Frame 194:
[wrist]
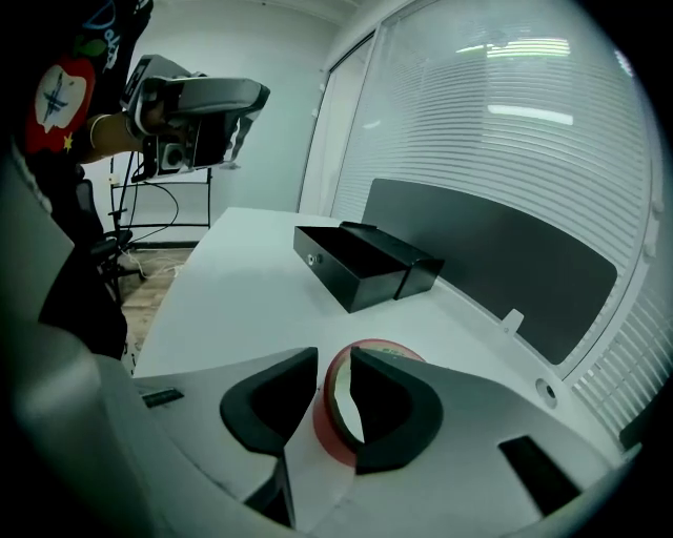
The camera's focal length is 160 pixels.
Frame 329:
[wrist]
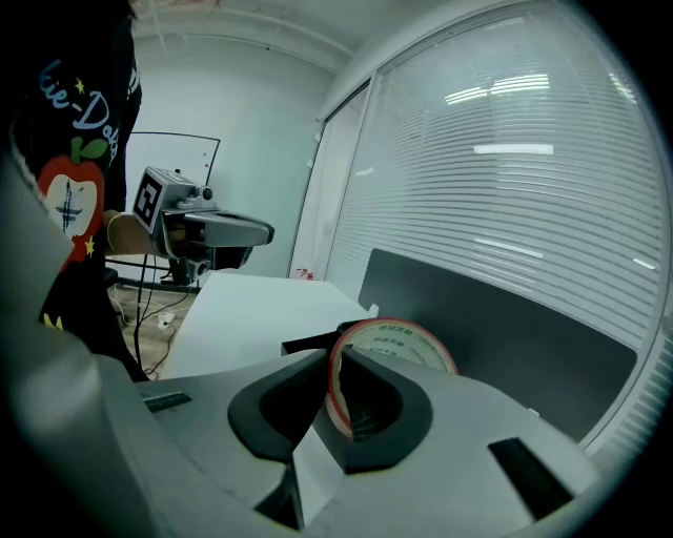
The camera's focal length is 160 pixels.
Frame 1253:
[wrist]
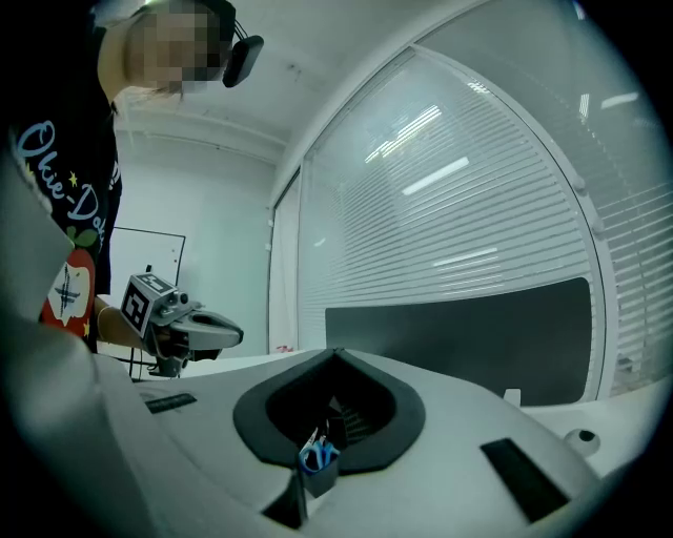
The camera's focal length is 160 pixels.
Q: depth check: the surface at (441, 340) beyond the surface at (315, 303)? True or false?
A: false
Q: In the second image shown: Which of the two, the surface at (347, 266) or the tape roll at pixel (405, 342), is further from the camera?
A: the surface at (347, 266)
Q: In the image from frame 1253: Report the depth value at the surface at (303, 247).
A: 1044 mm
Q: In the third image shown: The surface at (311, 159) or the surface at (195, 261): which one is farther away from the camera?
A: the surface at (195, 261)
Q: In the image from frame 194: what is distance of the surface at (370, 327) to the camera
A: 203 mm
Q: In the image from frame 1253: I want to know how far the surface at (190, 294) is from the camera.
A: 1288 mm
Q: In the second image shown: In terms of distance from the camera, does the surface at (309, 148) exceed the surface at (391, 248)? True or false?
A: true
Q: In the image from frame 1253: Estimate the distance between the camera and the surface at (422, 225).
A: 426 mm
